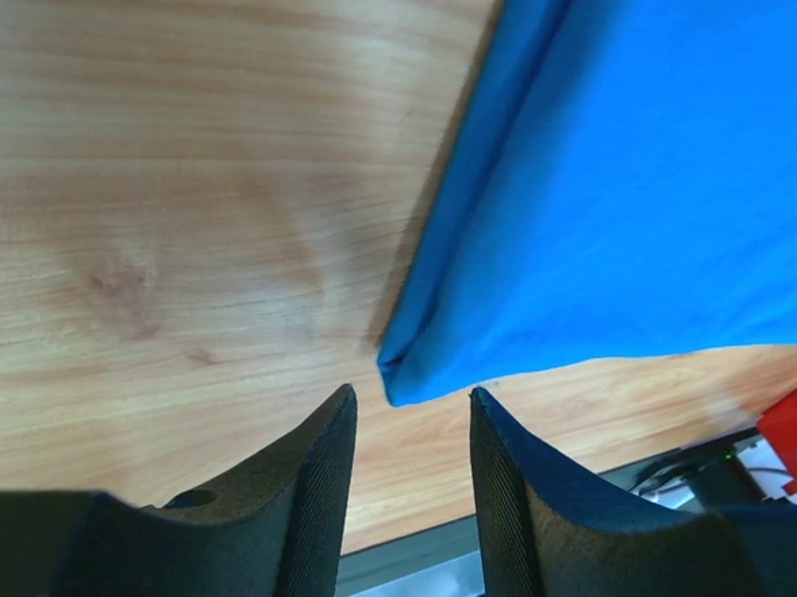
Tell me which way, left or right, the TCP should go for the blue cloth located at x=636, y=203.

right

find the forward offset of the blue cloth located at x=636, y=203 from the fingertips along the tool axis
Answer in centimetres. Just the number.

3.5

